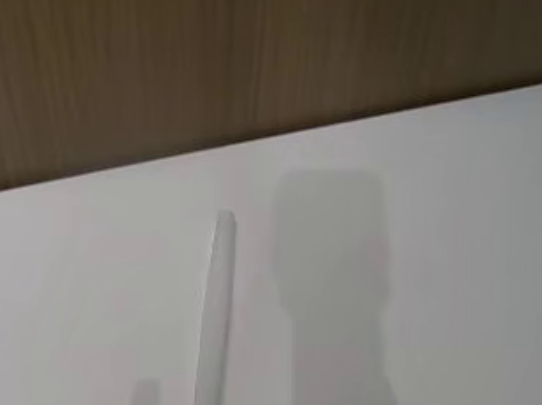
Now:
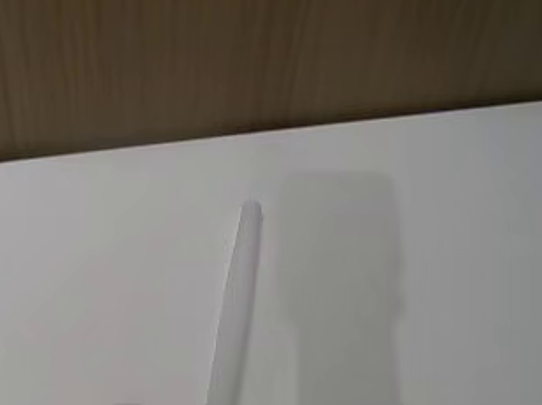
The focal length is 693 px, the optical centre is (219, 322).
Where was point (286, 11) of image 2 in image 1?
[244, 33]
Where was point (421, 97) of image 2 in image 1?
[379, 99]
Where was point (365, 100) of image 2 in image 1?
[326, 107]
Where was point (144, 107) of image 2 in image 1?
[121, 131]
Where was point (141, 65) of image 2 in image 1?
[115, 93]
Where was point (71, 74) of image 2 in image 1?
[51, 107]
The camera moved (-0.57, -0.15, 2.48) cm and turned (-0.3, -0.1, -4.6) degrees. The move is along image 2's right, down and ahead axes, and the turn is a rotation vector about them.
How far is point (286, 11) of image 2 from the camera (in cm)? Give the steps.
Match in image 1: (244, 33)
Lens distortion: small
Corrected for the turn = (244, 33) rotated by (0.3, 0.1, 4.6) degrees = (269, 32)
Shift in y = 32 - 11 = 21 px
Pixels from centre = 32 - 322 = -290 px
Depth = (focal length * move down - pixels from centre * move ahead) / shift = (693 * (-0.15) - (-290) * 2.48) / 21 = (-103.95 - (-719.2)) / 21 = 615.25 / 21 = 29.3 cm
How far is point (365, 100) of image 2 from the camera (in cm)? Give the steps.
Match in image 1: (326, 107)
Lens distortion: small
Corrected for the turn = (326, 107) rotated by (0.3, 0.1, 4.6) degrees = (344, 112)
Shift in x = 344 - 365 = -21 px
Pixels from centre = 344 - 219 = 125 px
Depth = (focal length * move right - pixels from centre * move ahead) / shift = (693 * (-0.57) - 125 * 2.48) / (-21) = (-395.01 - 310) / (-21) = -705.01 / (-21) = 33.6 cm
